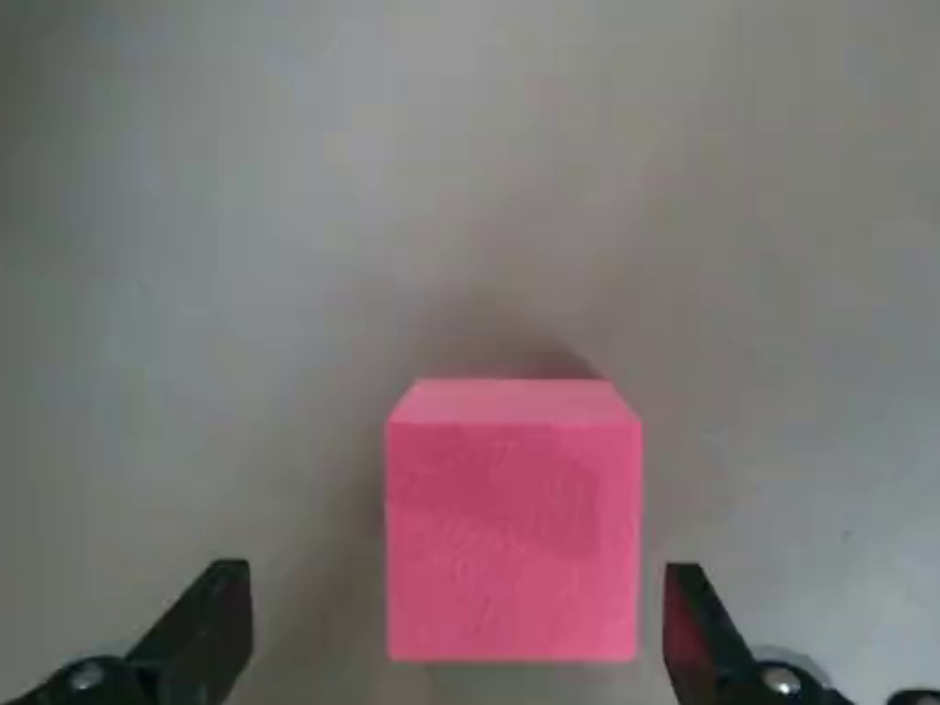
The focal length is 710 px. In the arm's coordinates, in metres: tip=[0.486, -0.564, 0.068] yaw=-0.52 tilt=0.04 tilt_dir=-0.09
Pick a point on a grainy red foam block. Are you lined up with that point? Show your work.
Grainy red foam block: pixel (515, 475)
Where the gripper would land: (462, 573)
Gap right in the image ≈ 0.011 m
Gap up in the image ≈ 0.023 m
Image right, in the arm's axes = (cos(yaw), sin(yaw)) = (cos(-0.52), sin(-0.52)) = (0.868, -0.497)
Image up, in the arm's axes = (-sin(yaw), cos(yaw)) = (0.497, 0.868)
Move = gap right × image right + gap up × image up = 0.011 × (0.868, -0.497) + 0.023 × (0.497, 0.868) = (0.021, 0.014) m
New position = tip + move = (0.486, -0.564) + (0.021, 0.014) = (0.507, -0.550) m
Length of the move = √(0.021² + 0.014²) = 0.025 m
Lined up (within 0.02 m)? 0.025 ≥ 0.02, so no
